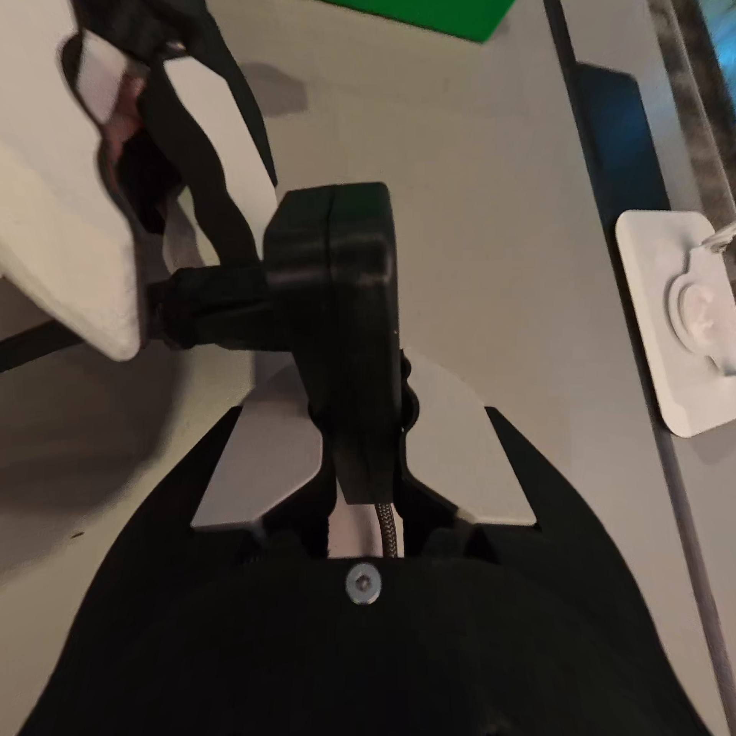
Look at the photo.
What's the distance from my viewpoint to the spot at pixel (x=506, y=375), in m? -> I'd estimate 0.241 m.
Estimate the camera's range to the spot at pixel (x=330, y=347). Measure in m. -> It's about 0.065 m away.
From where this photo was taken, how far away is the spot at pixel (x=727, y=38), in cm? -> Roughly 204.3 cm.
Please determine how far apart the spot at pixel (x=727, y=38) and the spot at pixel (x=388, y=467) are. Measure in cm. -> Best guess: 378.1 cm.
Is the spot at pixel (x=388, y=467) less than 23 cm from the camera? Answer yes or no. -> yes
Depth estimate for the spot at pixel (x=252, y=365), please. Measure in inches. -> Around 7.2 in.
